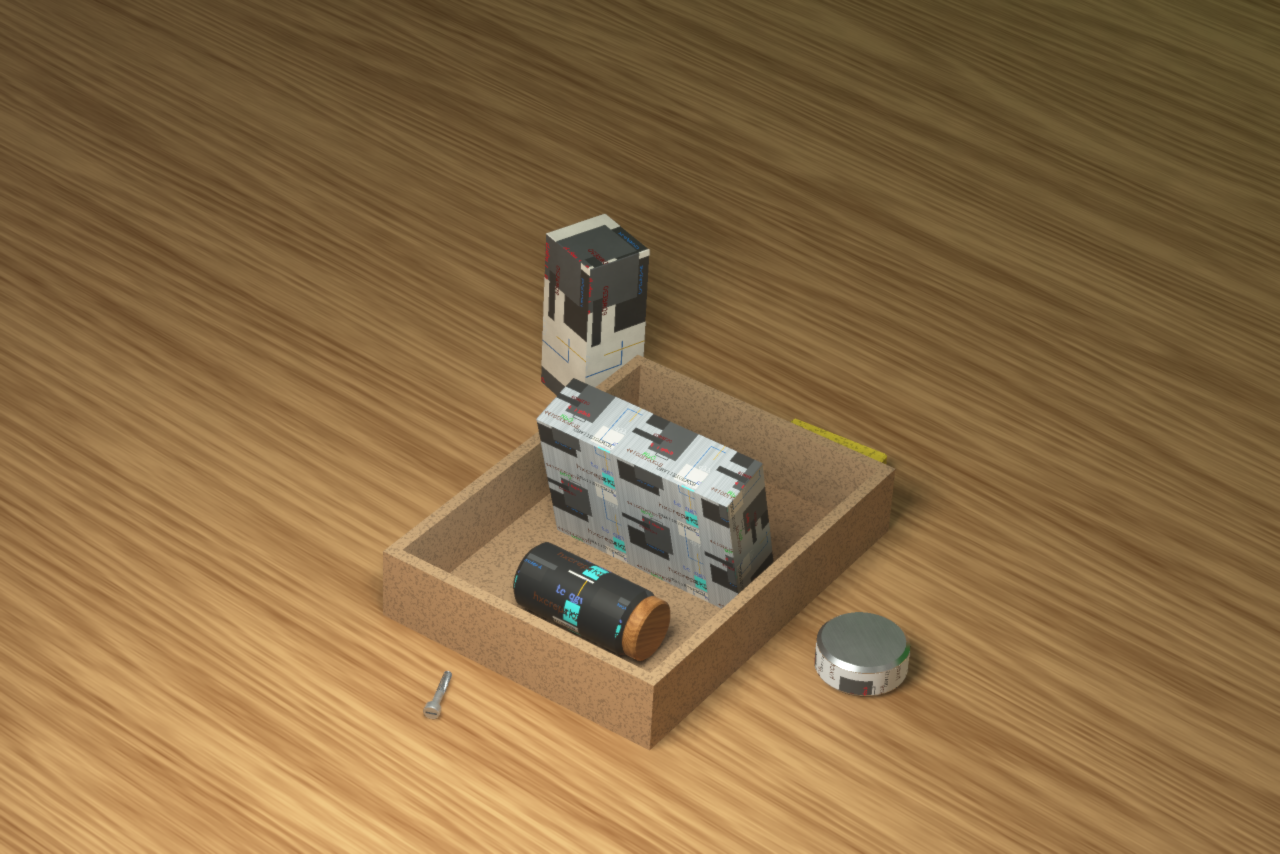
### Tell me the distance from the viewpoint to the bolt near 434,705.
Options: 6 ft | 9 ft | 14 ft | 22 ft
9 ft

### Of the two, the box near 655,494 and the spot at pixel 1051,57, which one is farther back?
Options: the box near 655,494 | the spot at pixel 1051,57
the spot at pixel 1051,57

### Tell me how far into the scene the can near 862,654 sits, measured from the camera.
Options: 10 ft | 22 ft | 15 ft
10 ft

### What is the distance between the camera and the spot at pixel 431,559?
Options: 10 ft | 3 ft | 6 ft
10 ft

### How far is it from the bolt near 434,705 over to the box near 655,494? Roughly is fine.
1 ft.

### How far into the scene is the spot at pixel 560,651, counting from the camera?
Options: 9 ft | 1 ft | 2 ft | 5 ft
9 ft

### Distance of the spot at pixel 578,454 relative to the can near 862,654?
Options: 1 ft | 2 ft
1 ft

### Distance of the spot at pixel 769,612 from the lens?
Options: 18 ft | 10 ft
10 ft

